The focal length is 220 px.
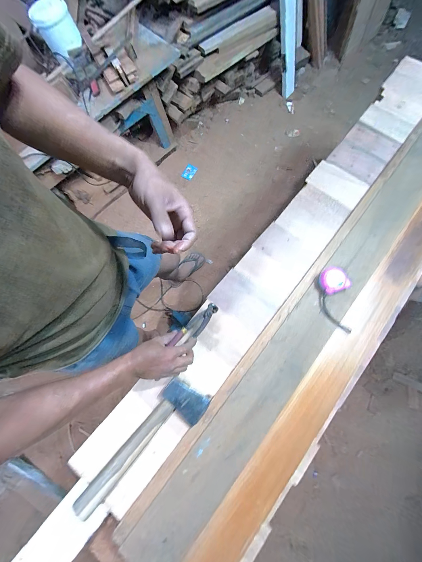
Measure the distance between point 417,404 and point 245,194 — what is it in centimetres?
176.8

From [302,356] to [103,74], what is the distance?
1.587 metres

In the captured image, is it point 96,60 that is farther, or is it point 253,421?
point 96,60

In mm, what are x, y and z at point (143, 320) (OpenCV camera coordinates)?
(-411, 241, 1308)

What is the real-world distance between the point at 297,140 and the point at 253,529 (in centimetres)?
209.1

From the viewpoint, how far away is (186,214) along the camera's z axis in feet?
1.021

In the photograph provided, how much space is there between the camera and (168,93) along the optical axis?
4.369 ft

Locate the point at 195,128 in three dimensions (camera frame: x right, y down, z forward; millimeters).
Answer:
(-122, -1170, 1658)

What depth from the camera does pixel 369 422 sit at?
1393 mm

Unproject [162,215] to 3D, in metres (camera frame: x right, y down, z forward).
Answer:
(-0.065, -0.087, 0.287)

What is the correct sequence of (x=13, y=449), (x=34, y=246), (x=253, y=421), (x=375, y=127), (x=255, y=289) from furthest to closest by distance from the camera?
(x=375, y=127), (x=255, y=289), (x=253, y=421), (x=13, y=449), (x=34, y=246)

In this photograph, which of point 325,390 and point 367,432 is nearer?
point 325,390

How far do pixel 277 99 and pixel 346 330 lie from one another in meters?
2.033

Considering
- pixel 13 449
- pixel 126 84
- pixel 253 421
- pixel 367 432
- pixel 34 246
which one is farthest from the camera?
pixel 367 432

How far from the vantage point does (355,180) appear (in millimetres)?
739

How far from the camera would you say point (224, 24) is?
132.8 centimetres

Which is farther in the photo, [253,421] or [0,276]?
[253,421]

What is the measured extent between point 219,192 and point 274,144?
61.4cm

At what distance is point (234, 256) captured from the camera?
4.672ft

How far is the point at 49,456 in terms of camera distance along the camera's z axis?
1.232 meters

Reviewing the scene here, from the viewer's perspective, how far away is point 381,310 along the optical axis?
0.613m

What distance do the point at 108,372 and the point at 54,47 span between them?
1641 mm

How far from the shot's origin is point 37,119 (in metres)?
0.311
